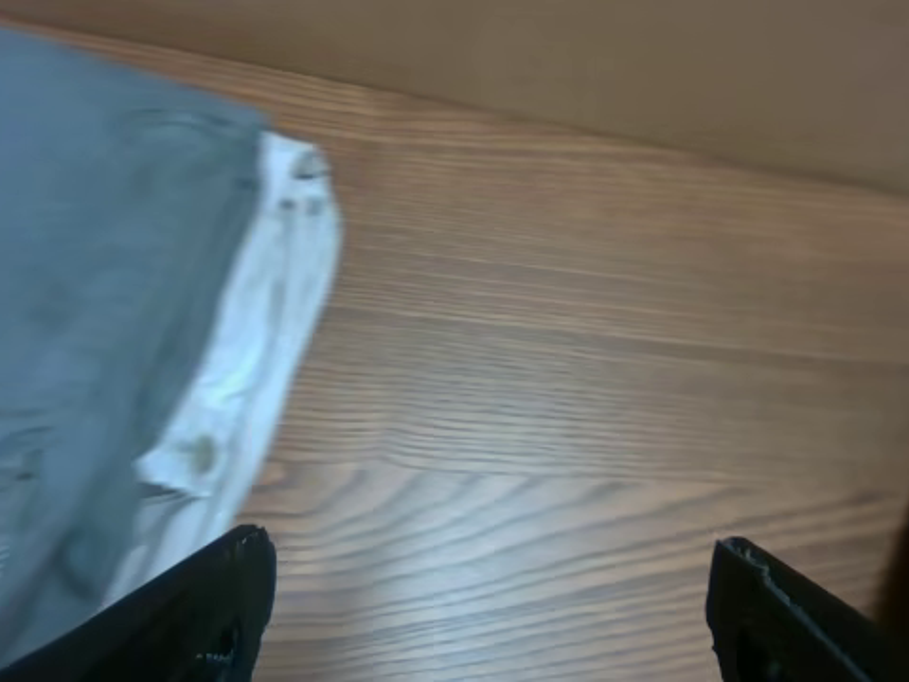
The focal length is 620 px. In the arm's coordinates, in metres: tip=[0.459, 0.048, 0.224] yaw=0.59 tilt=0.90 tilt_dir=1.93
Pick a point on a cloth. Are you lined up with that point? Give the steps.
Cloth: at (74, 182)
Going straight down, the gripper lands at: (362, 592)
Offset right in the picture: about -0.130 m
Offset up in the picture: about 0.141 m
Picture right, in the arm's axes = (cos(yaw), sin(yaw)) = (cos(0.59), sin(0.59)) = (0.831, 0.556)
Picture up, in the arm's axes = (-sin(yaw), cos(yaw)) = (-0.556, 0.831)
Move = offset right * picture right + offset up * picture up = -0.130 * (0.831, 0.556) + 0.141 * (-0.556, 0.831) = (-0.186, 0.045) m
Target = tip + move = (0.459, 0.048) + (-0.186, 0.045) = (0.273, 0.093) m
Length of the move = sqrt((-0.186)^2 + 0.045^2) = 0.191 m
Lined up (within 0.02 m)? 0.191 >= 0.02, so no
